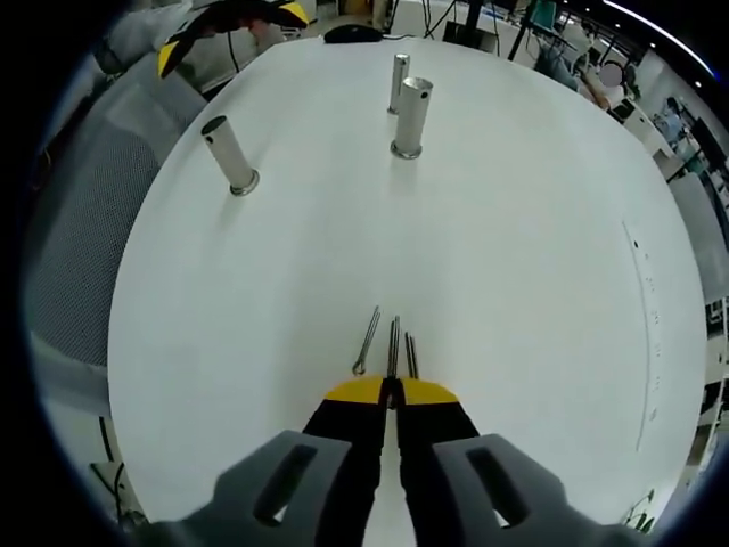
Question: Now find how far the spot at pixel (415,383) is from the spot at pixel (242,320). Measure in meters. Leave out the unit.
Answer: 0.107

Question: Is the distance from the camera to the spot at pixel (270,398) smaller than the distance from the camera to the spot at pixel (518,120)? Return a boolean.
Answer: True

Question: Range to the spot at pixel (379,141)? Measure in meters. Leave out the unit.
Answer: 0.182

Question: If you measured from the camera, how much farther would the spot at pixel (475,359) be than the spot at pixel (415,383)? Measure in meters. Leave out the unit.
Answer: 0.025

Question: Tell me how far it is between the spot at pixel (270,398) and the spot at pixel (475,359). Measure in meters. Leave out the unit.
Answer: 0.123

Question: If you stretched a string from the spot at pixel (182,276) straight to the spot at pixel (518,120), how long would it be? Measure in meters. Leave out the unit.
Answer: 0.383

